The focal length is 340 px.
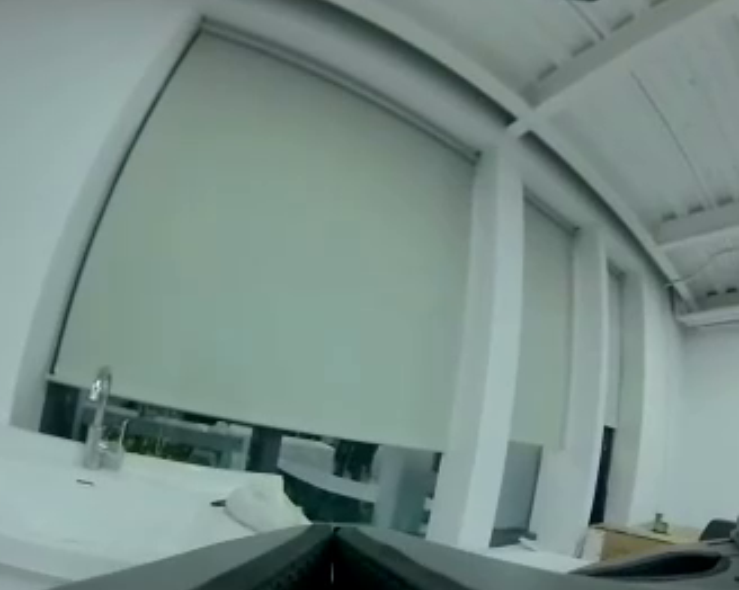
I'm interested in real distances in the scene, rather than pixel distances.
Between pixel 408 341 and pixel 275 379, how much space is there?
583 millimetres

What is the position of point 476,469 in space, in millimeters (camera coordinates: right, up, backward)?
(459, -704, -1264)

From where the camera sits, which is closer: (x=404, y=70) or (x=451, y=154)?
(x=404, y=70)

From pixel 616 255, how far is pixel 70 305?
132.10 inches

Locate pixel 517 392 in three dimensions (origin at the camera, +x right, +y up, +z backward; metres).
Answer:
(0.795, -0.498, -1.703)

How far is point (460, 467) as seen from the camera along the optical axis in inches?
51.34

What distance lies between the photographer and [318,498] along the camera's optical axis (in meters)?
1.693

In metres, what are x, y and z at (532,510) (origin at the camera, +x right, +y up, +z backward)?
(1.092, -1.329, -1.821)

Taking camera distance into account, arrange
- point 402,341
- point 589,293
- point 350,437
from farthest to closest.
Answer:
1. point 589,293
2. point 402,341
3. point 350,437

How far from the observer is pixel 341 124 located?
4.887 ft

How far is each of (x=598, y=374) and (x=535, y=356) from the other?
49.3 cm

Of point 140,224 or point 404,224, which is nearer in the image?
point 140,224

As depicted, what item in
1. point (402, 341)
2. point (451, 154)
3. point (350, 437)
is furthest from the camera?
point (451, 154)

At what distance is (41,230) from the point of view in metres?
0.686

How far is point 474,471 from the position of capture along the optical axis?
1257mm

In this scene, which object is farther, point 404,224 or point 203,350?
point 404,224

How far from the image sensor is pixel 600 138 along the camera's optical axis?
6.293ft

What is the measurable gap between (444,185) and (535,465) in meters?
1.804

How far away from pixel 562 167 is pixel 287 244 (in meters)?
1.860

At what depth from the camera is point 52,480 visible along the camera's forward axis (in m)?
0.470

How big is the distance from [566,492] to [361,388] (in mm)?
1565

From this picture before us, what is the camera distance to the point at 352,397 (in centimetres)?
122.1

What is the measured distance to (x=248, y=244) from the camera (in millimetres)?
1156
